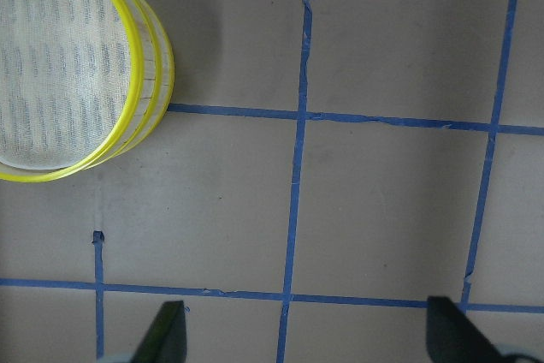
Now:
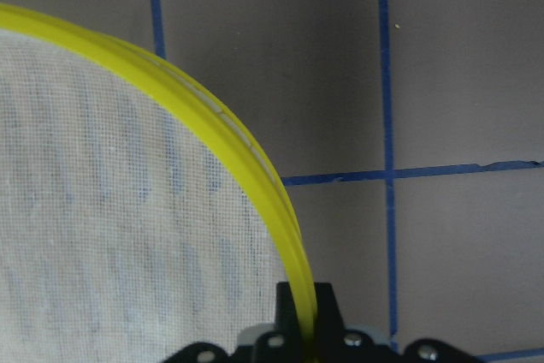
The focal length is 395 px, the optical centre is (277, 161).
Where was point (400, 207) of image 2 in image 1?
[498, 160]
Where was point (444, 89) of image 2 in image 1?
out of view
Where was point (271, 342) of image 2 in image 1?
on the gripper
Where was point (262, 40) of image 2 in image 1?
out of view
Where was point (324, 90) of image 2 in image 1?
[449, 42]
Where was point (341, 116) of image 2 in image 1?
[460, 69]
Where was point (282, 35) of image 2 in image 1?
out of view
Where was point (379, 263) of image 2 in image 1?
[469, 208]
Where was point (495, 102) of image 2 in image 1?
out of view
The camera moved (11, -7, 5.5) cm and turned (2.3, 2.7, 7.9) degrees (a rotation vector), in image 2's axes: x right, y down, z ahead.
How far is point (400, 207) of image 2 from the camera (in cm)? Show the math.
Same point in image 1: (498, 160)
Lens distortion: small
Without the rotation = (498, 160) rotated by (-2.3, -2.7, -7.9) degrees = (473, 147)
Shift in x = 473 - 400 = 73 px
Pixels from centre = 473 - 277 = 196 px
Depth = (focal length * move right - pixels from centre * move ahead) / shift = (395 * 11 - 196 * 5.5) / 73 = (4345 - 1078) / 73 = 3267 / 73 = 44.8 cm
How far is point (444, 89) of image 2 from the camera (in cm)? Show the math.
Same point in image 1: out of view, so can't triangulate
Depth ~ 43.5 cm
